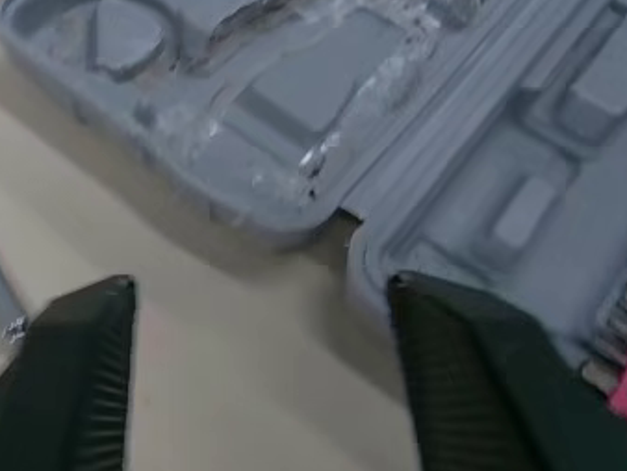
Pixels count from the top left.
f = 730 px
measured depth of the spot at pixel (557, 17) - 10 inches
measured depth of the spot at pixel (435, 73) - 10 inches
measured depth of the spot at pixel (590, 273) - 9 inches
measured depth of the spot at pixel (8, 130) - 9 inches
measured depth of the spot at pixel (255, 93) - 10 inches
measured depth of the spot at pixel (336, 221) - 9 inches
